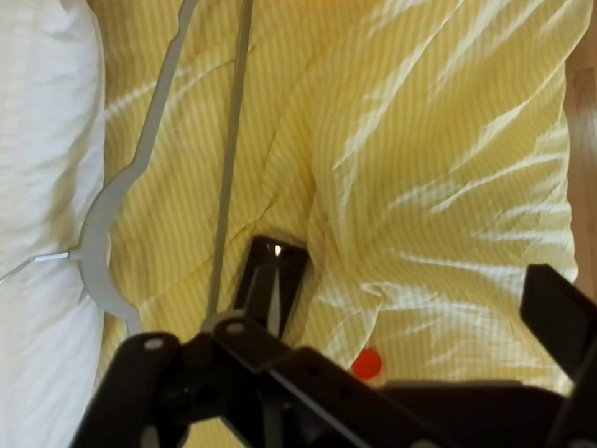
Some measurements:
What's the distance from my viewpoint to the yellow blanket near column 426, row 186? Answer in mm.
383 mm
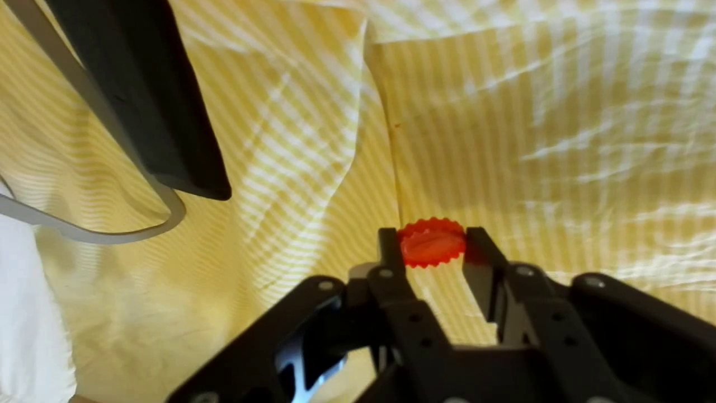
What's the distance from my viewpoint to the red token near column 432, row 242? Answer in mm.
164 mm
